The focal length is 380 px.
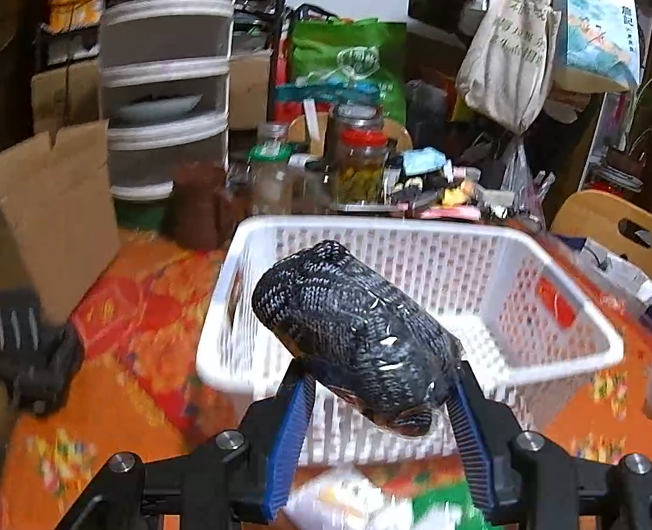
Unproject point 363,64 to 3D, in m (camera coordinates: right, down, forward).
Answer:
(0.097, -0.606, 1.017)

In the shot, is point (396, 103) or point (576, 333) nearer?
point (576, 333)

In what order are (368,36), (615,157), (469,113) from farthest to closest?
(615,157) → (469,113) → (368,36)

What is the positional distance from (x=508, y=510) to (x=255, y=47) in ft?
3.466

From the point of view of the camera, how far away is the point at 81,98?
788 millimetres

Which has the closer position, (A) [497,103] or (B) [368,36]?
(A) [497,103]

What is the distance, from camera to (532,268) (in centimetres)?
34.5

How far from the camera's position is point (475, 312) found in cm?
42.1

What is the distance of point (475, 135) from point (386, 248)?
2.957 feet

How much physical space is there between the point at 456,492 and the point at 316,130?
0.994 m

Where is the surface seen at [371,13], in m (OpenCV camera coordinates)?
(0.138, -0.957, 1.184)

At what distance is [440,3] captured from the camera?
2.636 feet

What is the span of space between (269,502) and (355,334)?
4.7cm

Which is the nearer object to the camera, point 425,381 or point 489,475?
point 489,475

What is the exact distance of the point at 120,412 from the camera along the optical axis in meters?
0.295

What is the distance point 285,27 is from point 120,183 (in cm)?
84.4

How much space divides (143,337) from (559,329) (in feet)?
1.415

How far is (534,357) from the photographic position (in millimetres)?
326

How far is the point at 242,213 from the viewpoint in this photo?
1.783ft

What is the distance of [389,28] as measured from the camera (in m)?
0.982

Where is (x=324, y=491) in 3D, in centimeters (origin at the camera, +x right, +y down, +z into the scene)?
(-0.6, 16.9, 24.4)

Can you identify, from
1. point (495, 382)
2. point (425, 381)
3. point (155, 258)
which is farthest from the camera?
point (155, 258)

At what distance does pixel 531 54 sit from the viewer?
70.9 centimetres
